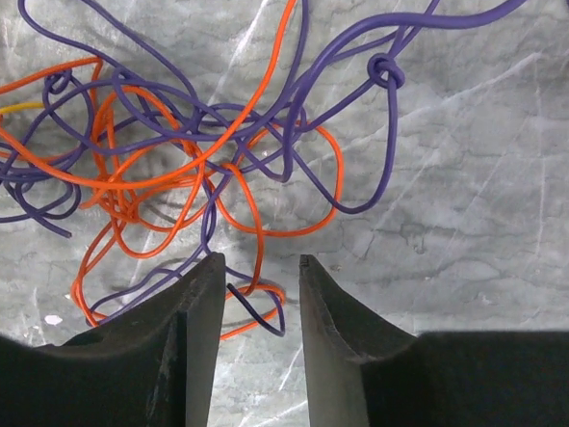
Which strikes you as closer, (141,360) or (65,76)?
(141,360)

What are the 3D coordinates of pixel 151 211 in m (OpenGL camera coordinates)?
(-0.052, 0.001, -0.163)

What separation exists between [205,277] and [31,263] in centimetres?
10.8

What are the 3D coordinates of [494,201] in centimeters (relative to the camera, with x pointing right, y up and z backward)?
(7.4, 0.4, -14.8)

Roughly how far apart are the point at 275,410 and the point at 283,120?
127mm

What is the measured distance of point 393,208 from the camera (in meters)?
0.152

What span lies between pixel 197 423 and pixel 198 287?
1.23 inches

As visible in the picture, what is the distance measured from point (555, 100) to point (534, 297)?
7.1cm

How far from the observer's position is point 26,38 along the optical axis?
0.482 ft

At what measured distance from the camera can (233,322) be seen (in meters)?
0.175

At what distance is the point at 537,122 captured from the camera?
0.454 ft

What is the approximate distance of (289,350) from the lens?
17.7 centimetres

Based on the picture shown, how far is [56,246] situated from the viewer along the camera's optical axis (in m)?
0.173

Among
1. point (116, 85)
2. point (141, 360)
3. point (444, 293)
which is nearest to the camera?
point (141, 360)

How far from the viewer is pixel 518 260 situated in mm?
154

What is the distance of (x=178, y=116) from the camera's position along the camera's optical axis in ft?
0.474

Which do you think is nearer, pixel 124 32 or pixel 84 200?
pixel 124 32

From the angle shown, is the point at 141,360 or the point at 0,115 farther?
the point at 0,115

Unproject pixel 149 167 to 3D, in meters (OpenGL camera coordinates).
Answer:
(-0.051, 0.018, -0.157)

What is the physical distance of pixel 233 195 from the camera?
157 millimetres

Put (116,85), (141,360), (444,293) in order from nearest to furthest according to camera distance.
(141,360) → (116,85) → (444,293)

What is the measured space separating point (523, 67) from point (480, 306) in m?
0.087

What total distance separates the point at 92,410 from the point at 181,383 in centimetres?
3.1
